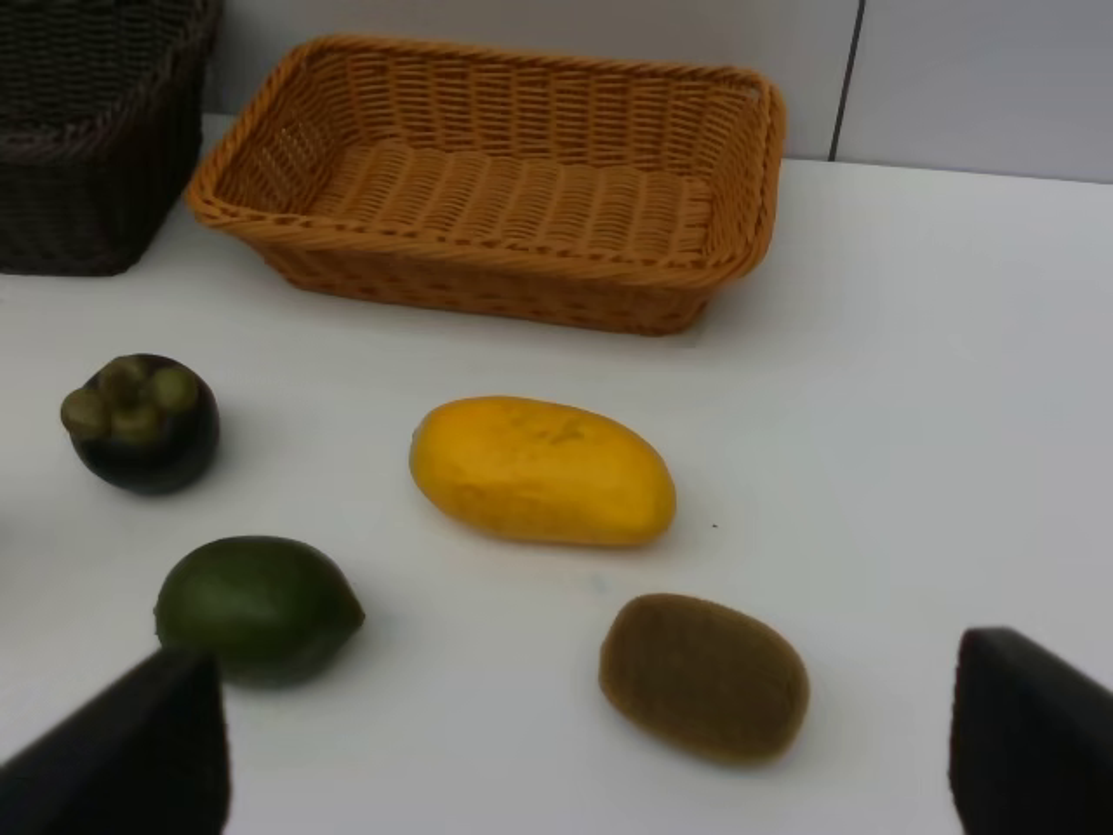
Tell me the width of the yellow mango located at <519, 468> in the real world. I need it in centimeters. The real-world width of the yellow mango located at <519, 468> is close to 5.9 cm.
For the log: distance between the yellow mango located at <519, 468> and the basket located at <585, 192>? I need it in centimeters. The distance of the yellow mango located at <519, 468> from the basket located at <585, 192> is about 25.3 cm.
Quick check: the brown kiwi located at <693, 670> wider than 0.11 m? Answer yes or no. No
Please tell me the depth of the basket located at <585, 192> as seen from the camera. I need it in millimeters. The z-distance from the camera to the basket located at <585, 192> is 630 mm.
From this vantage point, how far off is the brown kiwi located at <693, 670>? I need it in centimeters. The distance between the lens and the brown kiwi located at <693, 670> is 38.0 cm.
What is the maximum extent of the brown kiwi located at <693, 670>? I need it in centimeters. The object referred to as the brown kiwi located at <693, 670> is roughly 7.5 cm long.
